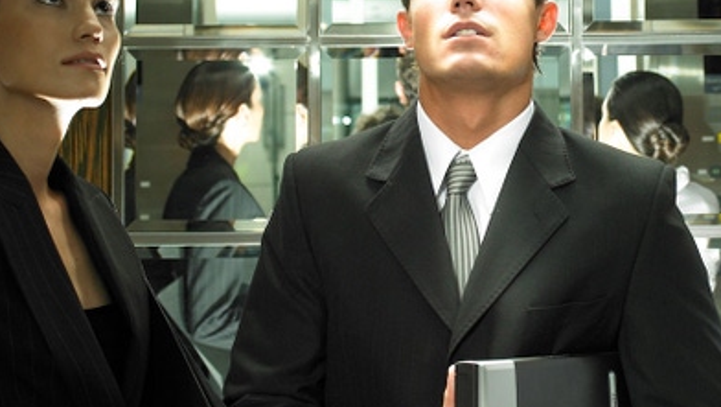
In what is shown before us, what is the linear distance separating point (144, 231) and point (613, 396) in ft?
7.74

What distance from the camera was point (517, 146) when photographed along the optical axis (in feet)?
6.93

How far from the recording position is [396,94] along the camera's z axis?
13.2 ft

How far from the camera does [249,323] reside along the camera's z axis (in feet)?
6.91

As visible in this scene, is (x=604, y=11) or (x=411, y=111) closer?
(x=411, y=111)

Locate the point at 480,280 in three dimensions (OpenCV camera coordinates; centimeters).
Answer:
(18, 11, 197)

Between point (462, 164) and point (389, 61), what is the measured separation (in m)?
1.98

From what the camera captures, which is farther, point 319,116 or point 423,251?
point 319,116

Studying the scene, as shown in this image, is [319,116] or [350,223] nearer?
[350,223]

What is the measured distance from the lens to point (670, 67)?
13.1 feet

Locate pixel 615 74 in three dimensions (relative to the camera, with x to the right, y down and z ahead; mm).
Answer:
(761, -385, 3994)

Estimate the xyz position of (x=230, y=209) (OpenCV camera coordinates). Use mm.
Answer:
(-382, 17, 4018)

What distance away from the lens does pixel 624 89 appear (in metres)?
3.98

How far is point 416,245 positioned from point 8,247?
60 centimetres

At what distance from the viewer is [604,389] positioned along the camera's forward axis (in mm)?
1914

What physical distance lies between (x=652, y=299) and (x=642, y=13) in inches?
85.5

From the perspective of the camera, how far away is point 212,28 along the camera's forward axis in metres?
4.06

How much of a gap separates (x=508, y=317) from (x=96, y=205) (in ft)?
2.55

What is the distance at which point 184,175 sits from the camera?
403 centimetres

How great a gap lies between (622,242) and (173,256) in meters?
2.24

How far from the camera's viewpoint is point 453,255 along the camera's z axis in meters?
2.06
